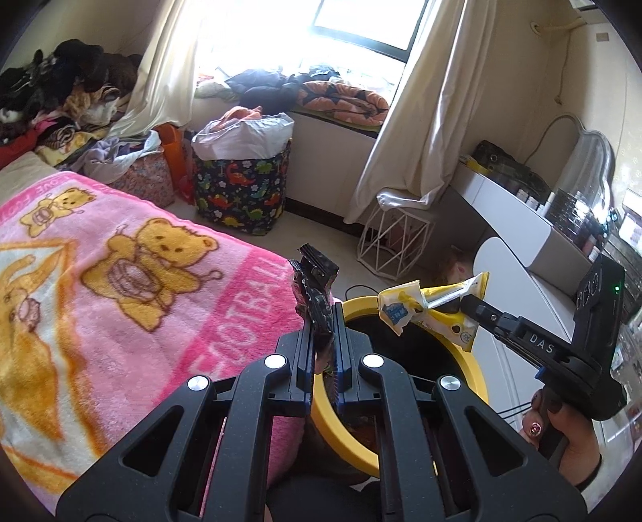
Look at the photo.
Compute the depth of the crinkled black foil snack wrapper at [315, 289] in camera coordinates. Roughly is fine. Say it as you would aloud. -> One hundred nineteen millimetres
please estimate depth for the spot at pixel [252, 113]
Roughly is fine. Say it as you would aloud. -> One thousand fifty millimetres
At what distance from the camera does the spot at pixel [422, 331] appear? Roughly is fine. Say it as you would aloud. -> Three hundred sixty-nine millimetres
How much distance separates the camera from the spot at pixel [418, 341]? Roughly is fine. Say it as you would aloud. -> Three hundred seventy-two millimetres
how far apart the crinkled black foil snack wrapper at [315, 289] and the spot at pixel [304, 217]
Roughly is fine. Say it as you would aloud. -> One thousand five hundred thirty-one millimetres
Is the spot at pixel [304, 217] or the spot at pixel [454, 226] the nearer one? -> The spot at pixel [454, 226]
